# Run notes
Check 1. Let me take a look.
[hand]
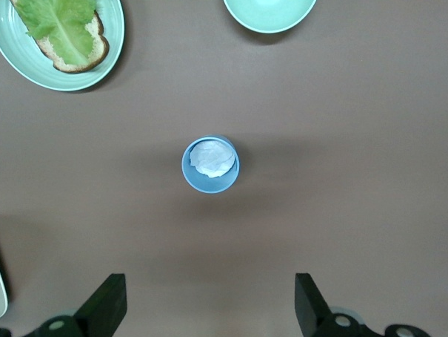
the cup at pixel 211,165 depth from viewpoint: 44.7 centimetres
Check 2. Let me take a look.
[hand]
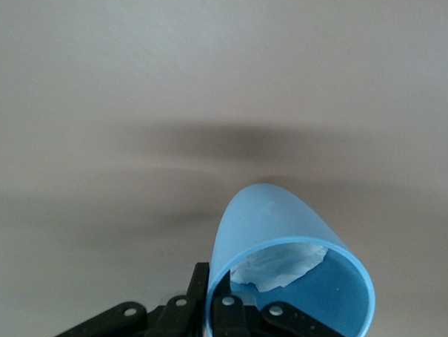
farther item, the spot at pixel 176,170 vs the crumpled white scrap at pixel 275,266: the spot at pixel 176,170
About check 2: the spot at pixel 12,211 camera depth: 27.4 centimetres
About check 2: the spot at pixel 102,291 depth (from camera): 30.9 centimetres
